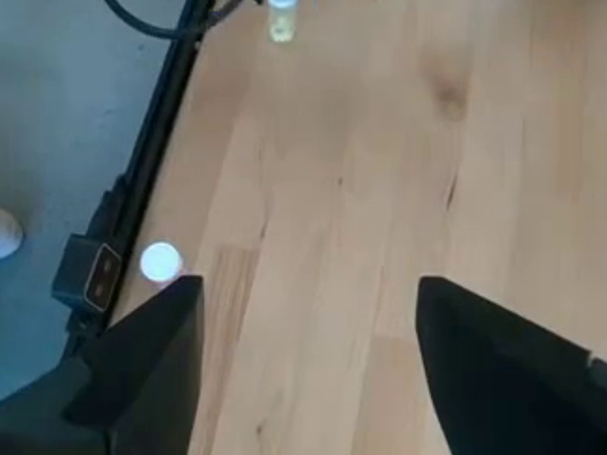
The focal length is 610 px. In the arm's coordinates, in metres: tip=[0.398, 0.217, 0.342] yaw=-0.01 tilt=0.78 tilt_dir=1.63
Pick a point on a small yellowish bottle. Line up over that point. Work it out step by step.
Small yellowish bottle: pixel (281, 14)
Where the gripper would land: (300, 419)
Gap right in the image ≈ -0.005 m
Gap up in the image ≈ 0.316 m
Image right, in the arm's axes = (cos(yaw), sin(yaw)) = (cos(-0.01), sin(-0.01)) = (1.000, -0.010)
Image up, in the arm's axes = (-sin(yaw), cos(yaw)) = (0.010, 1.000)
Move = gap right * image right + gap up * image up = -0.005 * (1.000, -0.010) + 0.316 * (0.010, 1.000) = (-0.002, 0.316) m
Goal = tip + move = (0.398, 0.217) + (-0.002, 0.316) = (0.396, 0.533) m
Length of the move = sqrt((-0.002)^2 + 0.316^2) = 0.316 m
Lined up before moving (within 0.02 m)? 0.316 >= 0.02, so no
